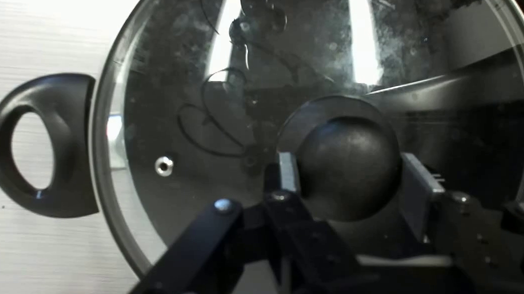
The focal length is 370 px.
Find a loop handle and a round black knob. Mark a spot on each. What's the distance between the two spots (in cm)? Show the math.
Loop handle: pixel (73, 142), depth ≈ 20.4 cm
Round black knob: pixel (349, 175), depth ≈ 15.4 cm
Difference in the image plane ≈ 14.5 cm
Depth difference = 20.4 − 15.4 = 5.0 cm
Straight-line distance = √(difference in the image plane² + depth difference²) = √(14.5² + 5.0²) = 15.3 cm
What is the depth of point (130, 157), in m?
0.200
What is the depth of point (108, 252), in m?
0.326
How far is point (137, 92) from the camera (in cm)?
19.5
